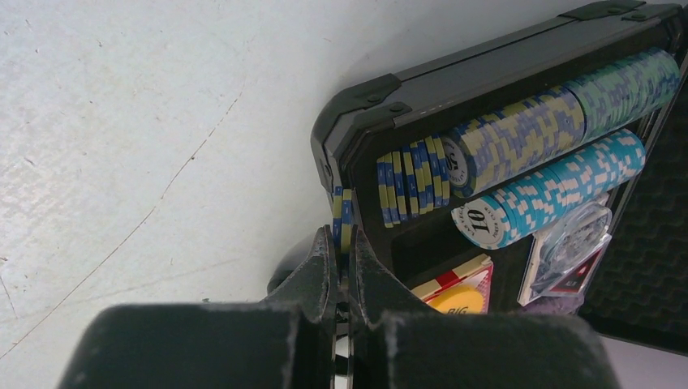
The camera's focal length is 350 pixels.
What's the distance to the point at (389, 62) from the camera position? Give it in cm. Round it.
18 cm
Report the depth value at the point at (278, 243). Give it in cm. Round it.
22 cm
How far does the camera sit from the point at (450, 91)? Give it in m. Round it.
0.15 m
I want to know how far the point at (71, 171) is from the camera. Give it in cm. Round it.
15 cm
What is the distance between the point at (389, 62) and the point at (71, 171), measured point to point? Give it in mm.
158 mm
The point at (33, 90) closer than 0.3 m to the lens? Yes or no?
yes
